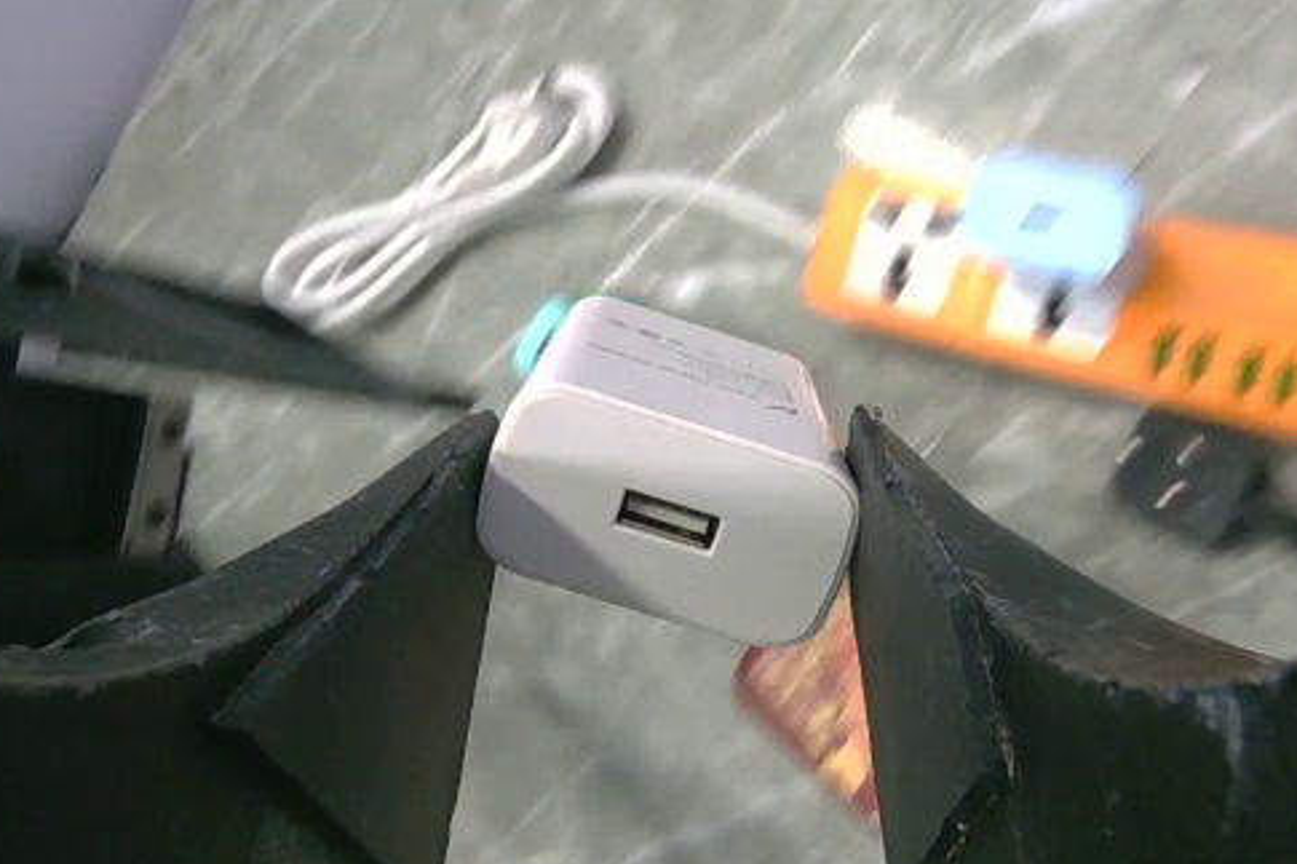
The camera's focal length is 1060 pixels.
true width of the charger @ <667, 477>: 4.4 cm.
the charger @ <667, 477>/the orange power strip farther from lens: The orange power strip.
